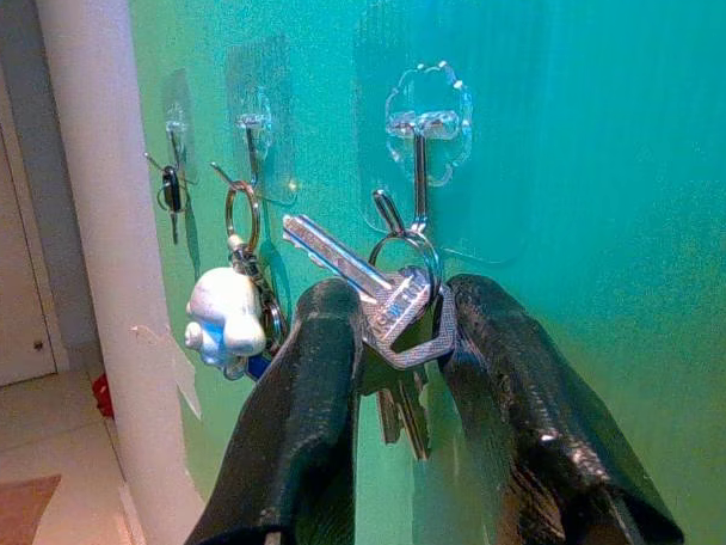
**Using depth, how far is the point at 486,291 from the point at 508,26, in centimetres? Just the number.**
4.8

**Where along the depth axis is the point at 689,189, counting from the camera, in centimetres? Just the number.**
6.8

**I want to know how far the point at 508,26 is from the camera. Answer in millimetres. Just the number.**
85

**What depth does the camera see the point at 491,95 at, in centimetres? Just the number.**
9.1

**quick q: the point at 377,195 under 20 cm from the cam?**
yes

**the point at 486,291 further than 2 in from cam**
yes

